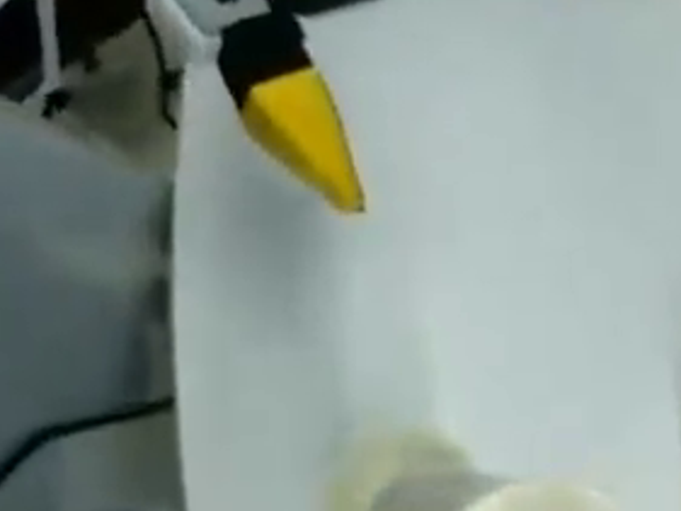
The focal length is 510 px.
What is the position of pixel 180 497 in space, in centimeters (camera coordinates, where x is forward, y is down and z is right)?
(31.7, 16.3, -11.5)

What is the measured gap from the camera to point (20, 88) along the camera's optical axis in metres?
0.683

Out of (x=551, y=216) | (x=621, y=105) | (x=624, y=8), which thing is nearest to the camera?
(x=551, y=216)

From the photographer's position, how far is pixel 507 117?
1.224ft

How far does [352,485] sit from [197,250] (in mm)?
181

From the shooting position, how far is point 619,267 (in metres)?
0.333

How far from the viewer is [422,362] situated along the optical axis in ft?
1.013

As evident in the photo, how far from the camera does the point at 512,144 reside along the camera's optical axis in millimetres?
364

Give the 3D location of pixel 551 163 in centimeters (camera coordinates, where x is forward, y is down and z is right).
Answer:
(36.0, -7.5, 15.4)

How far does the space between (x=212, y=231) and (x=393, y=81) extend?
0.177 meters

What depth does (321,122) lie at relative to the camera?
0.145m

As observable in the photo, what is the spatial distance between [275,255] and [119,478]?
0.575ft

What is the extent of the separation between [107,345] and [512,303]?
0.260 m

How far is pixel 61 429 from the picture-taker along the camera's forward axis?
0.825ft

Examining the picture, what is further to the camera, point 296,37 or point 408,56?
point 408,56

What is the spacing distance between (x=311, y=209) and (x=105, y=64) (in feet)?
4.120

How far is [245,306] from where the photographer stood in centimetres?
32.1

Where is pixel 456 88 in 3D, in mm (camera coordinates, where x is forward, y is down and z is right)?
(381, -134, 87)

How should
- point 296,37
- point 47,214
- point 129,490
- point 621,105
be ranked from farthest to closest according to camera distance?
point 621,105 > point 129,490 > point 47,214 > point 296,37

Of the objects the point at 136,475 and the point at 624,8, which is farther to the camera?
the point at 624,8

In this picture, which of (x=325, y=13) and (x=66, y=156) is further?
(x=325, y=13)

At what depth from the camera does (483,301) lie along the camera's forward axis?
0.322m

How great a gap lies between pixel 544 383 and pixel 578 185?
0.502 ft
